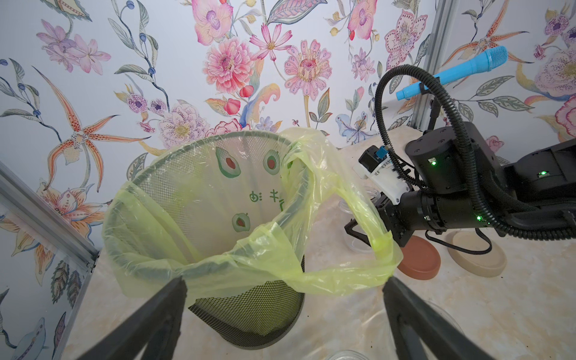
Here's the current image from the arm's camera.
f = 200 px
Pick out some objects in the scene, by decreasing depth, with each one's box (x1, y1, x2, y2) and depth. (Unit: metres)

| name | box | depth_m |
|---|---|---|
| blue microphone | [396, 46, 508, 100] | 0.479 |
| terracotta round lid | [398, 236, 441, 280] | 0.385 |
| yellow plastic bag | [103, 128, 402, 306] | 0.383 |
| beige round lid | [446, 231, 507, 277] | 0.366 |
| mesh trash can | [190, 280, 304, 350] | 0.271 |

